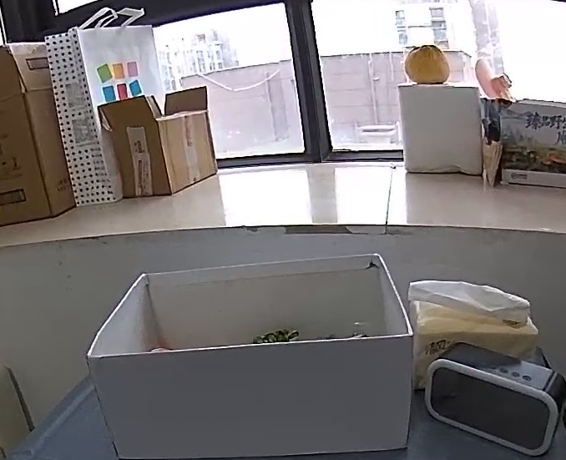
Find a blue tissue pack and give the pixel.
not in the image
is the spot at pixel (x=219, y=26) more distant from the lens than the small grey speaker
yep
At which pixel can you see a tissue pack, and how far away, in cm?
(x=472, y=321), 50.3cm
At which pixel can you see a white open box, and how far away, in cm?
(x=261, y=401), 42.1cm
